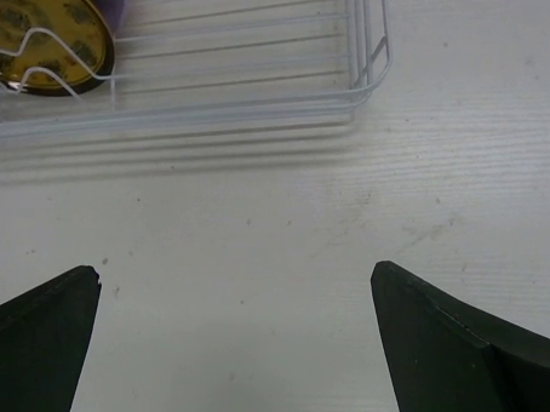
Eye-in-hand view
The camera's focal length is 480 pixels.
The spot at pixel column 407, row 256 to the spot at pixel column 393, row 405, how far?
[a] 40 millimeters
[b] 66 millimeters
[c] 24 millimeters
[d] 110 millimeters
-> [d]
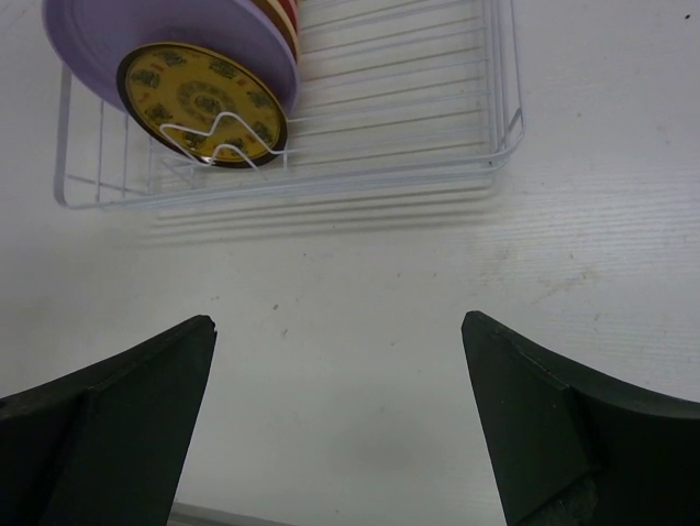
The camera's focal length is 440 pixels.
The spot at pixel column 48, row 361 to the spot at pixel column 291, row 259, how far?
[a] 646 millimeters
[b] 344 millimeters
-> [b]
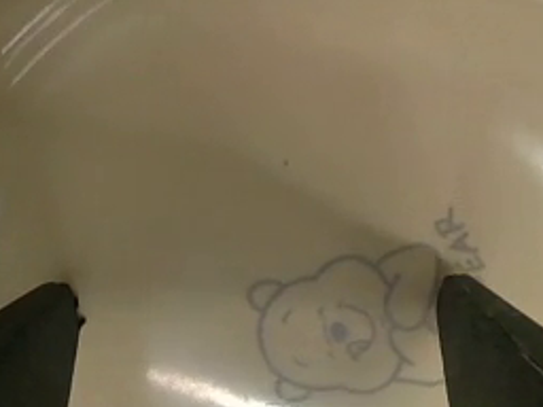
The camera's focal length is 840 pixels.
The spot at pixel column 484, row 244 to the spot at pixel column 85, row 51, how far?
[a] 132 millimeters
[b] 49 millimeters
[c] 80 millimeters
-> [c]
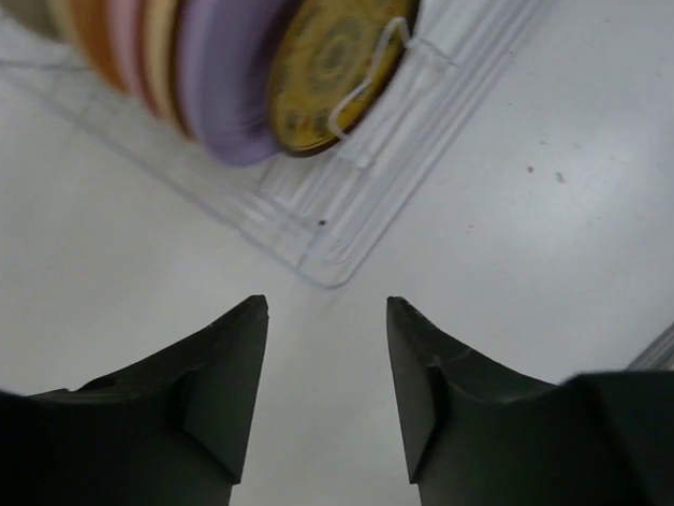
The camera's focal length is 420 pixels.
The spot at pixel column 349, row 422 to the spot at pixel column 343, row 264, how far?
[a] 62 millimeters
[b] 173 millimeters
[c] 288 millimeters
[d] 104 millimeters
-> [b]
